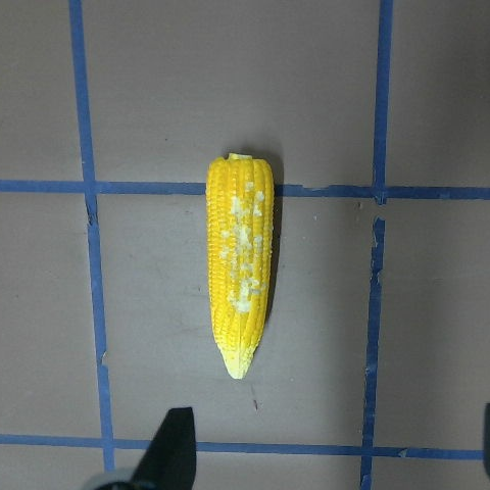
How far is the corn seen at column 240, row 181 displaced vertically from the end effector's aim, in the end effector frame? Tell me briefly.
8.5cm up in the wrist view.
Would lining up on the corn seen at column 240, row 181 mean heading right?
no
how far till the fingertips are even with the corn seen at column 240, row 181
Tell me briefly.
Looks like 19.3cm.
